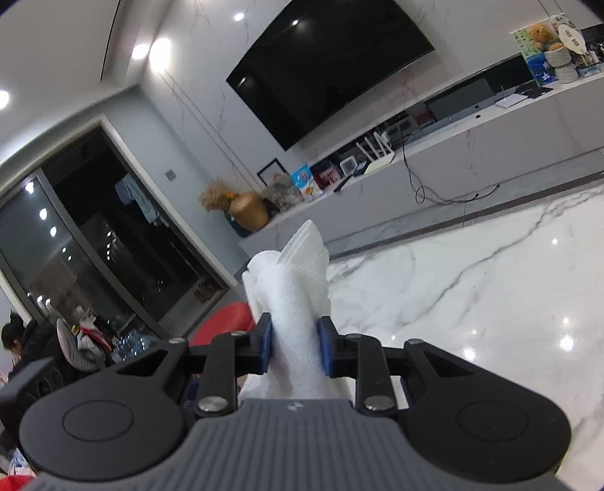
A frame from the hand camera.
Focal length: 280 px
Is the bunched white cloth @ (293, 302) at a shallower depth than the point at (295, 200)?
yes
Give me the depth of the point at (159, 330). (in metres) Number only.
2.381
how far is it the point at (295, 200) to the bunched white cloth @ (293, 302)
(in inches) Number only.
83.2
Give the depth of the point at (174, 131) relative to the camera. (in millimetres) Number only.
2491
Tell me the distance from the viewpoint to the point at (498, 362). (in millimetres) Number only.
189
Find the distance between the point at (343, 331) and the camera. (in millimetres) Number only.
390
